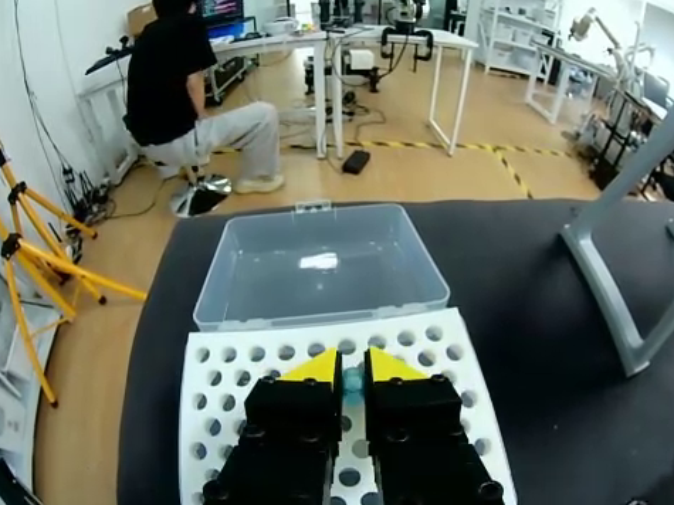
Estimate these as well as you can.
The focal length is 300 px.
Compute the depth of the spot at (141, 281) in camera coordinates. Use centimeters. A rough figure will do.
approximately 116 centimeters
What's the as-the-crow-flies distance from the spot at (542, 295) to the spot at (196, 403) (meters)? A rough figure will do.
approximately 0.25 meters
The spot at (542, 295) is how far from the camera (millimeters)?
approximately 207 millimeters
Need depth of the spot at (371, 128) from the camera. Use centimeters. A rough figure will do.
approximately 199 centimeters
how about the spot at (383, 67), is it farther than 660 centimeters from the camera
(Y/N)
N
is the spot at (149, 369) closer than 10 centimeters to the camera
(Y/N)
N
